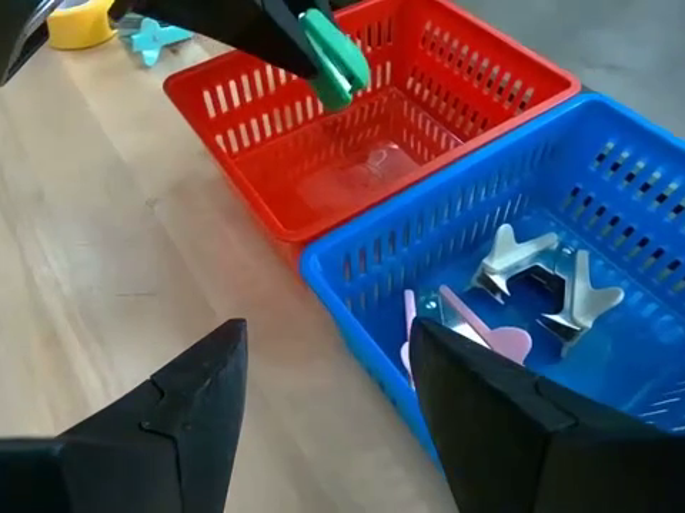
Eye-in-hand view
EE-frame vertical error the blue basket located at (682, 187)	2 cm up.
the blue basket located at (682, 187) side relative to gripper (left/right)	Right.
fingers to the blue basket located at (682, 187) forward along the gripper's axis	8 cm.
